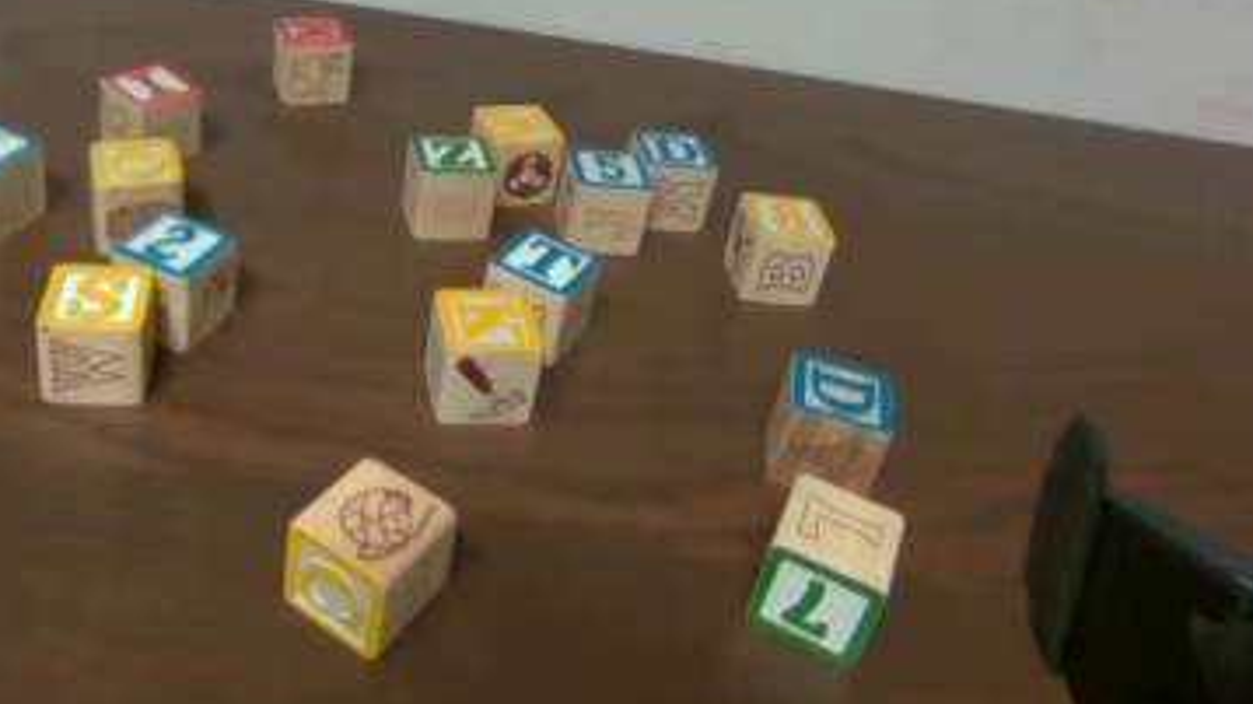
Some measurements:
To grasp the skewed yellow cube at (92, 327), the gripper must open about 3.1 centimeters.
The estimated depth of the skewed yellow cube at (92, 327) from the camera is 32.2 centimeters.
